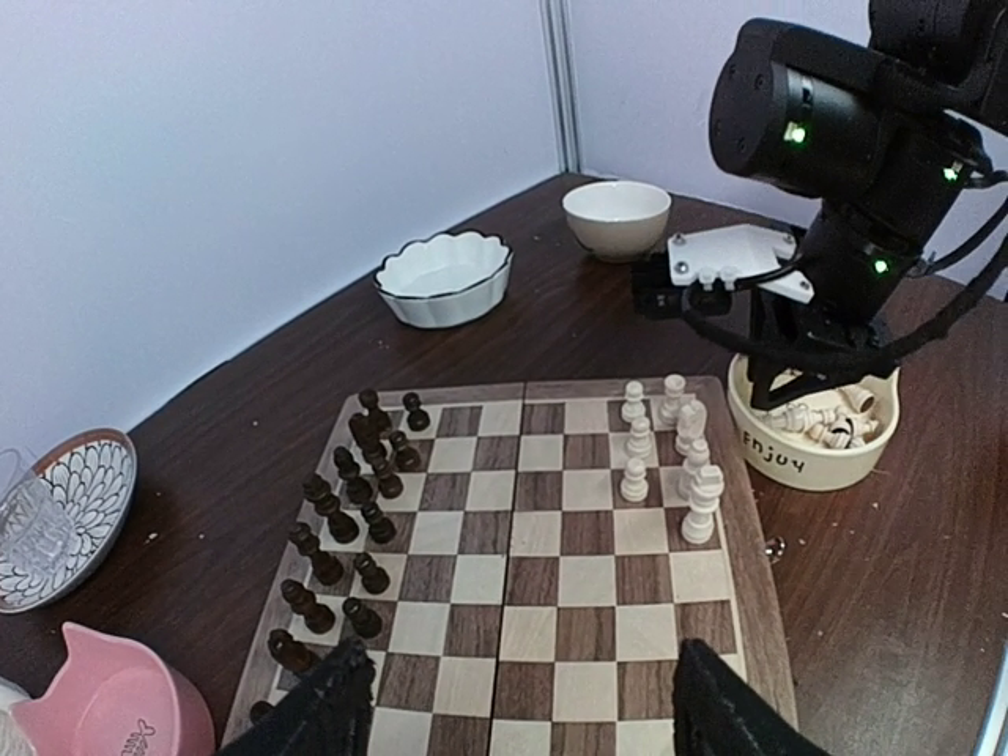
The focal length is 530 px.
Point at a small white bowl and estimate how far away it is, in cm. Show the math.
Location: (627, 224)
Opposite edges: (567, 221), (667, 221)
Apparent size = 667 - 567 = 100 px
True size ≈ 10.3 cm
Distance = focal length · true size / apparent size = 530 · 10.3 / 100 = 54.6 cm
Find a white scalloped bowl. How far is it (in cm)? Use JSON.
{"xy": [426, 271], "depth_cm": 57.4}
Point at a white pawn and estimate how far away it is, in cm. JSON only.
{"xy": [635, 476], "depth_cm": 28.8}
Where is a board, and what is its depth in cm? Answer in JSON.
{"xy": [544, 597], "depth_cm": 26.2}
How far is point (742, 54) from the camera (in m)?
0.172
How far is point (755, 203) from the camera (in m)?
0.677
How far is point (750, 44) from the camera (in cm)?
16.5
